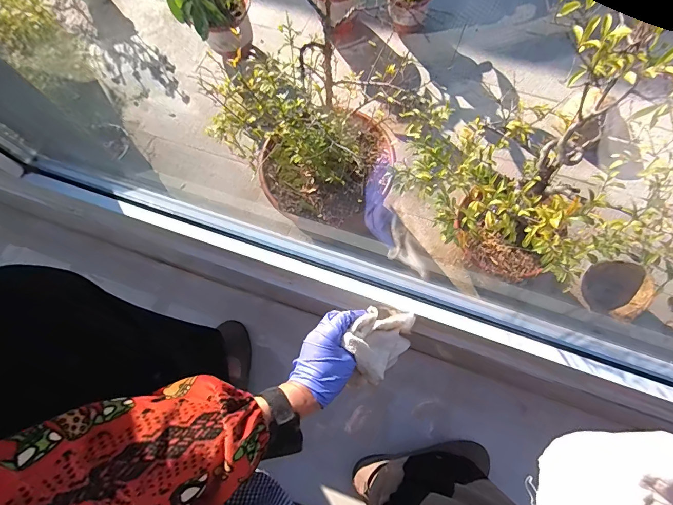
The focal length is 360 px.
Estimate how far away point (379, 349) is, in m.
0.473
